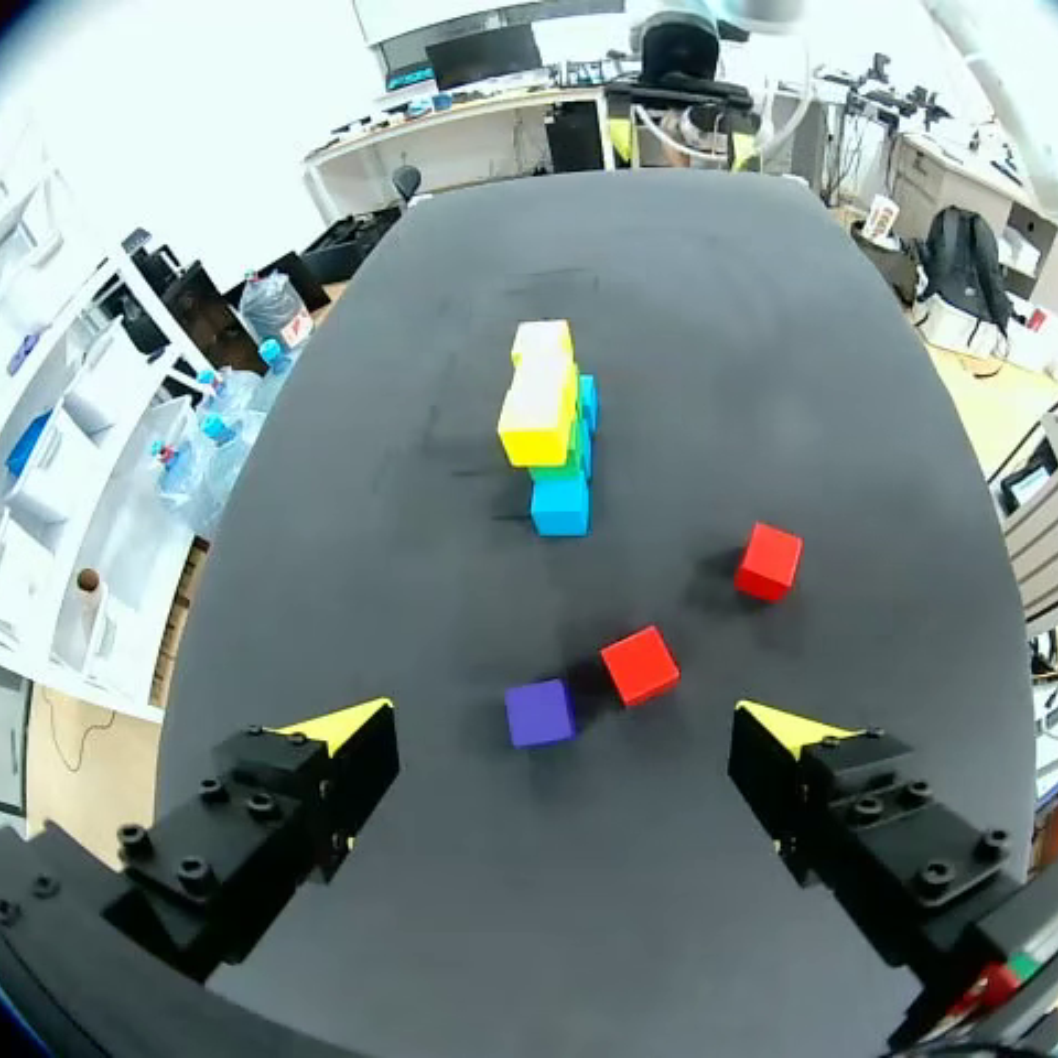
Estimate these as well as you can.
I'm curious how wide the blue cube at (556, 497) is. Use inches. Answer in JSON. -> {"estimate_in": 1.3}
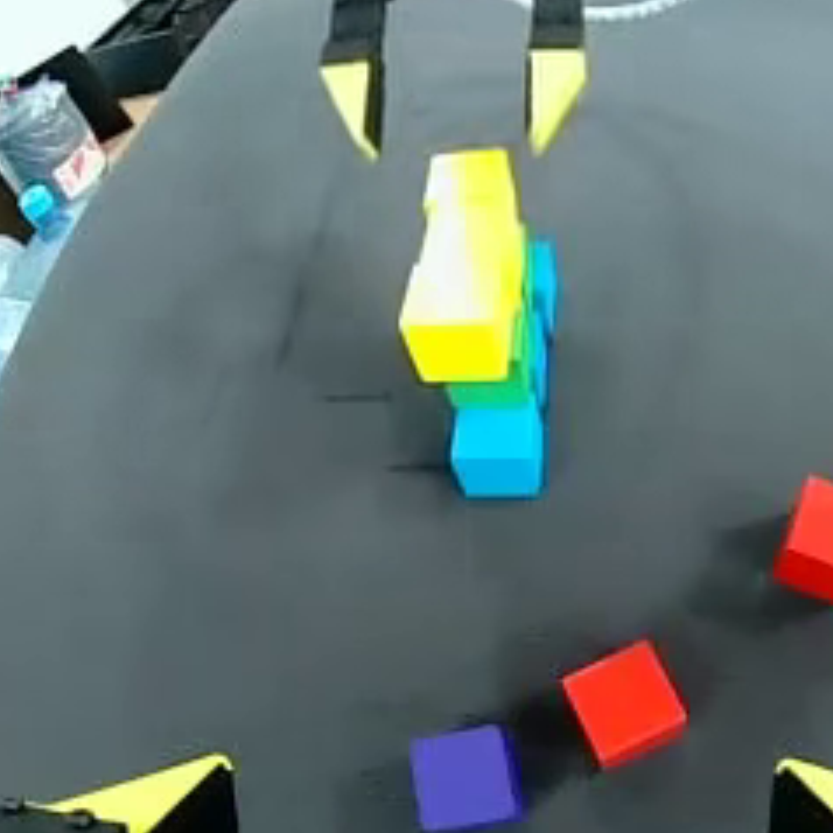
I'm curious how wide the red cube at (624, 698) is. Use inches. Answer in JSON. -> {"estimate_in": 1.2}
